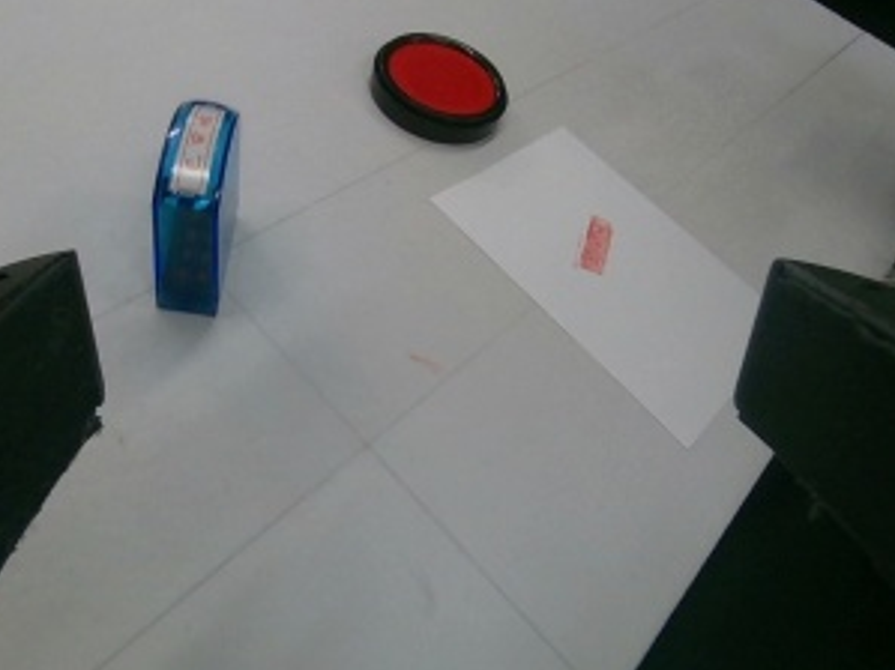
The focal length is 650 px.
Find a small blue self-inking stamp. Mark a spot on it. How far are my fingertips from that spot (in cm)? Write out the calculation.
Where the fingertips would meet: pixel (402, 310), depth ≈ 10.8 cm
Small blue self-inking stamp: pixel (193, 207), depth ≈ 18.7 cm
Ahead = object depth − fingertip depth = 18.7 − 10.8 = 7.9 cm
Right of the fingertips ≈ -5.7 cm
Down from the fingertips ≈ -3.3 cm
Straight-line distance = √(ahead² + right² + down²) = √(7.9² + (-5.7)² + (-3.3)²) = 10.3 cm
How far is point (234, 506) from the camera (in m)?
0.196
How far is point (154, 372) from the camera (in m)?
0.214
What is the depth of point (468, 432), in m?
0.231
